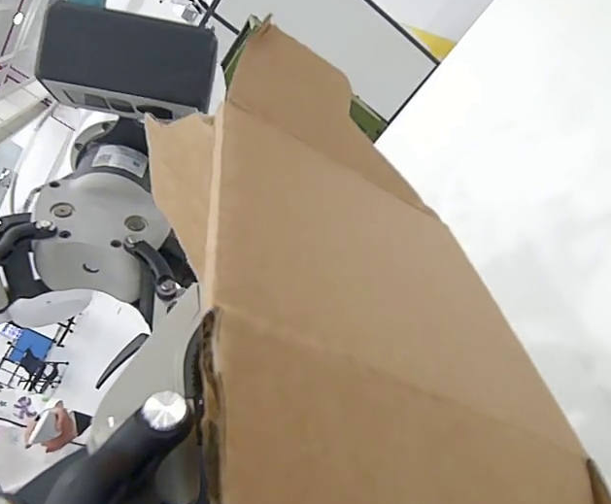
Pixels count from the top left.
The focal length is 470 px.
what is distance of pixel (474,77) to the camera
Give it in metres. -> 0.508
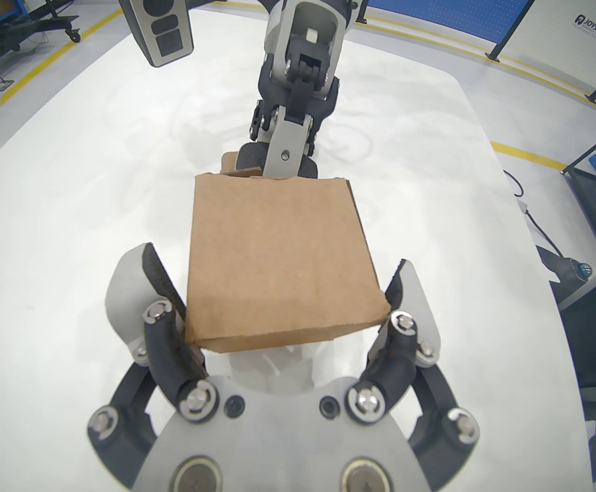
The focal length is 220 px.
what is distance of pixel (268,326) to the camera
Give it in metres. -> 0.081
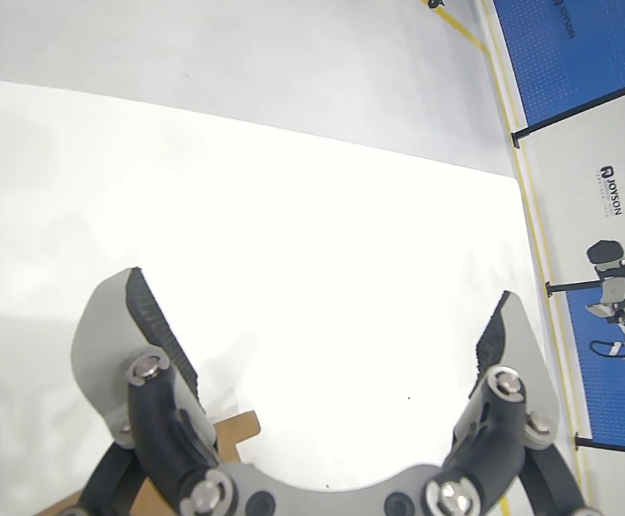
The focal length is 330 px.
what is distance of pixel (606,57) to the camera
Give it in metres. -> 2.352
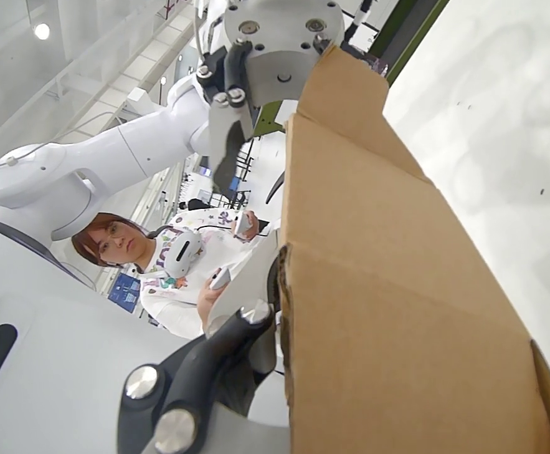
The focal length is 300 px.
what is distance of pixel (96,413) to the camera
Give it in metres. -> 0.353
